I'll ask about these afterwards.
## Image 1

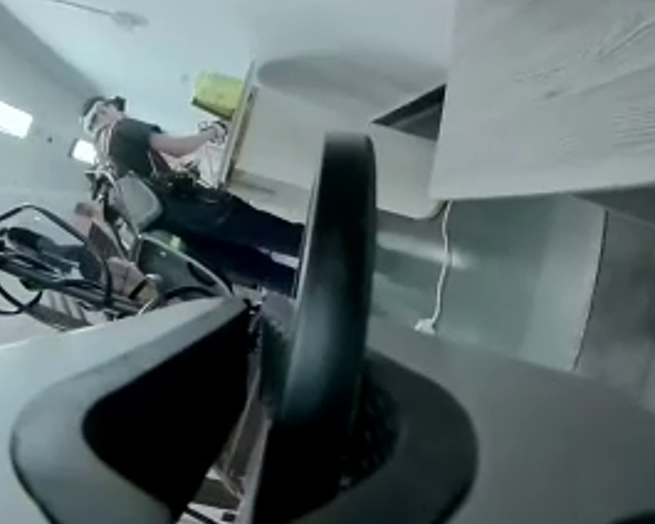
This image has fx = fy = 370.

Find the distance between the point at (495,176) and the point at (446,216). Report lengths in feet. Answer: 3.0 ft
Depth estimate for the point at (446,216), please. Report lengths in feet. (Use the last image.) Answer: 4.3 ft
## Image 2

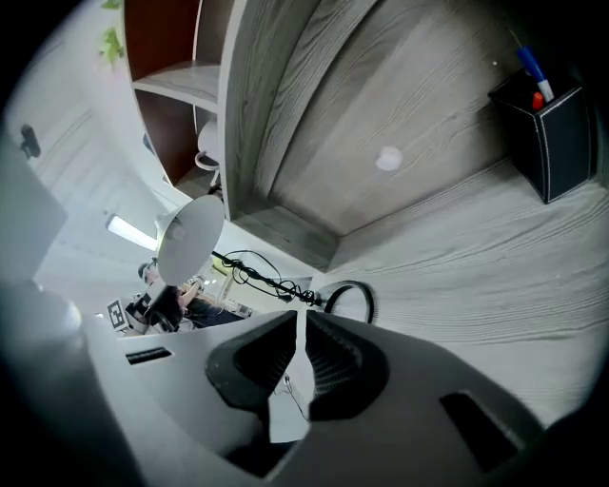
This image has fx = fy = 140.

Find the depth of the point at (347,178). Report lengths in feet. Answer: 0.9 ft
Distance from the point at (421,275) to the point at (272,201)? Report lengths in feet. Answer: 1.4 ft
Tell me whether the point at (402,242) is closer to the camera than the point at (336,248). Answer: yes
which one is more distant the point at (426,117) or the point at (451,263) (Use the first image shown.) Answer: the point at (426,117)
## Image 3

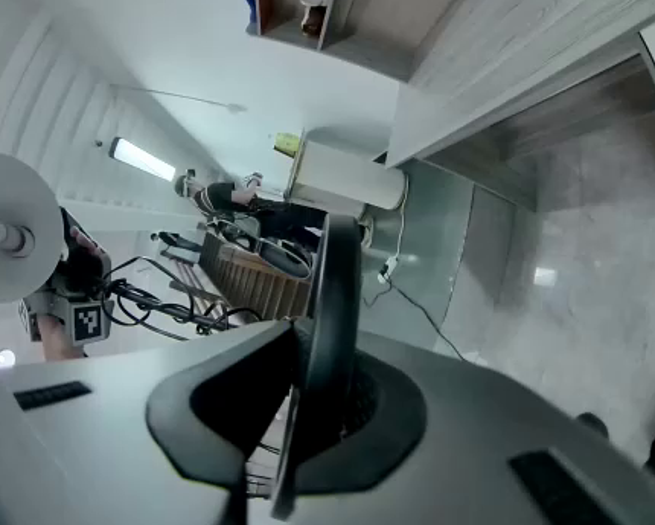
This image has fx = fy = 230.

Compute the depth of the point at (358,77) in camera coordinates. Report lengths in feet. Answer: 2.9 ft
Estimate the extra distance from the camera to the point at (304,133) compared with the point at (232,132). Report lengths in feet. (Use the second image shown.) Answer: 0.3 ft
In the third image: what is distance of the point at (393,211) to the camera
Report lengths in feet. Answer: 5.3 ft
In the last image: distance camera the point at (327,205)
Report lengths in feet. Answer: 5.5 ft
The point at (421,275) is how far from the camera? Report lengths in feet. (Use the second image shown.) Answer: 0.6 ft
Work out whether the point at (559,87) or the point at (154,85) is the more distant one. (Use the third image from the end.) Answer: the point at (154,85)
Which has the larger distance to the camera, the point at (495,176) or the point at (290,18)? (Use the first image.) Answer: the point at (290,18)
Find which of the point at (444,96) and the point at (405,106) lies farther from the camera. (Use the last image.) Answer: the point at (405,106)
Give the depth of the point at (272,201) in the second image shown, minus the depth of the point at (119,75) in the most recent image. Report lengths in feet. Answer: -1.8 ft
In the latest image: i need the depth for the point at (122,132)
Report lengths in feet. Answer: 5.1 ft
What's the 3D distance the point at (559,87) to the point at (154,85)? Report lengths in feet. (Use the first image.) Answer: 7.7 ft
